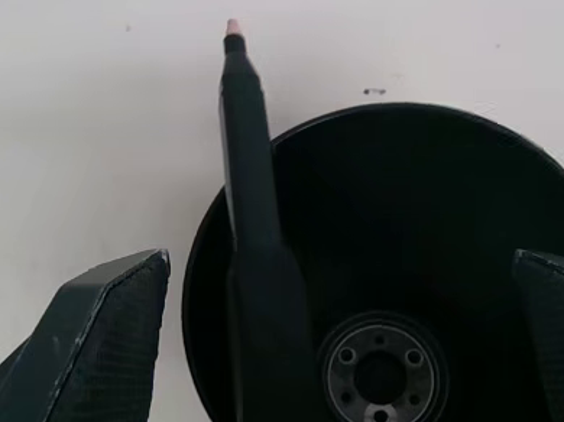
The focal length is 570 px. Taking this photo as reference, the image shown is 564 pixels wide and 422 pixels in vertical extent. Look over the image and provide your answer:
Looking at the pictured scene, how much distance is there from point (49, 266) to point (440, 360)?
0.537ft

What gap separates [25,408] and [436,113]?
0.117m

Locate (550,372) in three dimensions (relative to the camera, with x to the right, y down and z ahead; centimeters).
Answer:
(4.3, 2.6, 8.9)

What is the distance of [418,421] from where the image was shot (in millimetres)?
195

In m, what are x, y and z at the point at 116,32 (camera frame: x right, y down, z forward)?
(-0.086, -0.093, 0.298)

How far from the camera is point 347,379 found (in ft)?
0.681

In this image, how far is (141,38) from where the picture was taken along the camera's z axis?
29.3cm

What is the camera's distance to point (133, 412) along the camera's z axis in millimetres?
84

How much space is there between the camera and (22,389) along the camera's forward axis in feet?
0.199

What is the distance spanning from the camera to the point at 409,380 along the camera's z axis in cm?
20.4

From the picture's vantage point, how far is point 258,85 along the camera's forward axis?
13.4 centimetres

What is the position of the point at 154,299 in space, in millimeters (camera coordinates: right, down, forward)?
(-22, 15, 99)

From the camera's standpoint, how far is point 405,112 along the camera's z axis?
5.68 inches

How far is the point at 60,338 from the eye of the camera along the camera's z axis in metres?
0.066
